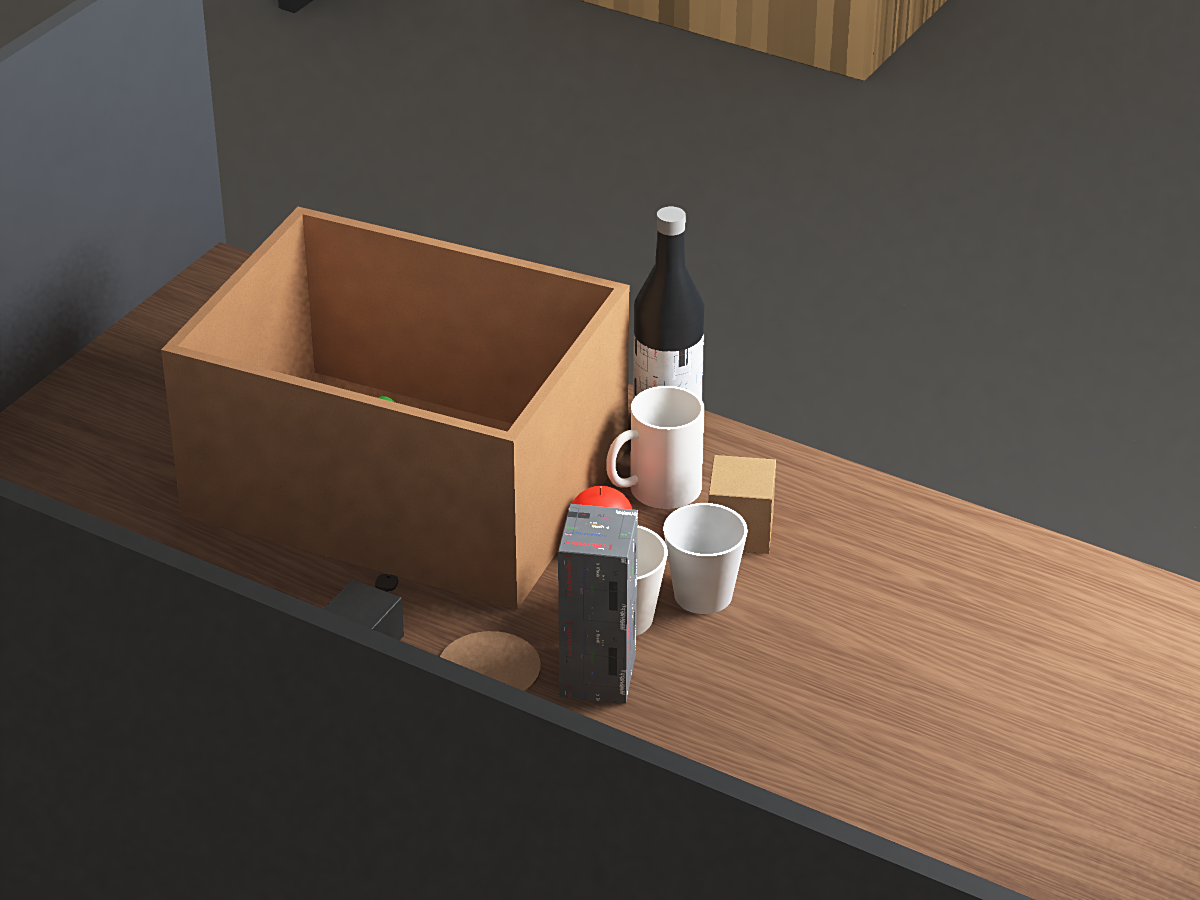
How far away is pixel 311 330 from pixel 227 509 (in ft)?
0.964

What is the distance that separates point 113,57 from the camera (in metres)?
3.034

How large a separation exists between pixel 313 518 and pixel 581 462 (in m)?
0.291

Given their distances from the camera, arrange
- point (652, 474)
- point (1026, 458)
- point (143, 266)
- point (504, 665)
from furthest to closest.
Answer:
point (1026, 458), point (143, 266), point (652, 474), point (504, 665)

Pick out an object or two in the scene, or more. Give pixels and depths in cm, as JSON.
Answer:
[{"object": "box", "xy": [746, 495], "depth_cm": 281.9}, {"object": "cup", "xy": [704, 555], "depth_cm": 272.0}]

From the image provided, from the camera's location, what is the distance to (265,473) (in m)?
2.821

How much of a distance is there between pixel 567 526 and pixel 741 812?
0.564 metres

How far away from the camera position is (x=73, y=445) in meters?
3.009

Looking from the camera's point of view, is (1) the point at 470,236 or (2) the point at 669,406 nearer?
(2) the point at 669,406

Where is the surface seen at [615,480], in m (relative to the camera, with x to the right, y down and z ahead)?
(0.017, 0.033, 2.898)

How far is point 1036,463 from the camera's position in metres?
4.267

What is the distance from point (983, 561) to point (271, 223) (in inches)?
89.28

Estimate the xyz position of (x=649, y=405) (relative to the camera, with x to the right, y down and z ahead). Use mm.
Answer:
(54, -48, 2923)

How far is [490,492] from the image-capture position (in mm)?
2707

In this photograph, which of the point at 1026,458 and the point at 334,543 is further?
the point at 1026,458

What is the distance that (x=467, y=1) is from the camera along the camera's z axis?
5486 millimetres

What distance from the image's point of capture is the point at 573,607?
260.7 centimetres

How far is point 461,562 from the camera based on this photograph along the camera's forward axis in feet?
9.122
